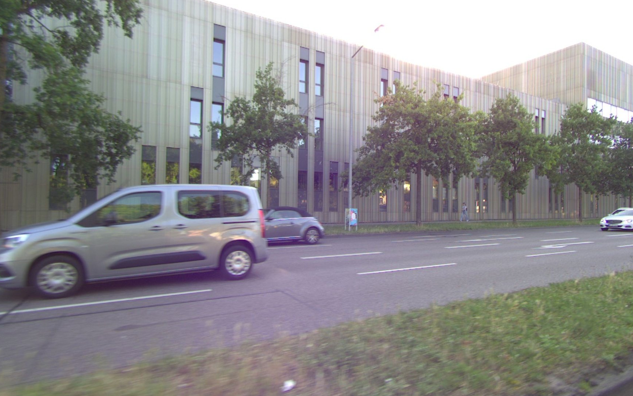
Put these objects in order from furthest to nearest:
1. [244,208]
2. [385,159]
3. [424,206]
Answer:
[424,206] → [385,159] → [244,208]

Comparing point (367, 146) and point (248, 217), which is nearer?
point (248, 217)

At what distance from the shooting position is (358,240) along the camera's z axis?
1474 cm

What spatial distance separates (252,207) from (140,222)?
2919 mm

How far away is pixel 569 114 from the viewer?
31572mm

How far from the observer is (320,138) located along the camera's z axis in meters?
27.2

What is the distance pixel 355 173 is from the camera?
22028 mm

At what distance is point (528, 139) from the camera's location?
25.2 m

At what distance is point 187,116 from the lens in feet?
73.6

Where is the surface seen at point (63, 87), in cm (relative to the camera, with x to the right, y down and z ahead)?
(-764, -319, 1118)

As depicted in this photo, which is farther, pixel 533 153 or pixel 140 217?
pixel 533 153

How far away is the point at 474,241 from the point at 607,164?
32840 mm

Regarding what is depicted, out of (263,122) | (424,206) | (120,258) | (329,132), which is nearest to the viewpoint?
(120,258)

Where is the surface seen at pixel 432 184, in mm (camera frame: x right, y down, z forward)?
(10687, -1137, 32876)

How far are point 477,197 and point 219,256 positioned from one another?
1336 inches

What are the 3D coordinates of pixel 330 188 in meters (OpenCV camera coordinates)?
(1.07, -0.70, 27.39)

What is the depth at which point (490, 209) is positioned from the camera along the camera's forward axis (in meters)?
36.6

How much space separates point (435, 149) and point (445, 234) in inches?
214

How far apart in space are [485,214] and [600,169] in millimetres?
10665

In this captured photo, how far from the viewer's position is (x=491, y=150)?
26.3 m

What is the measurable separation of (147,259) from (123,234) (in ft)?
1.78

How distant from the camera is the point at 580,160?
3016 cm

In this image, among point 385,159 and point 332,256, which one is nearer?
point 332,256
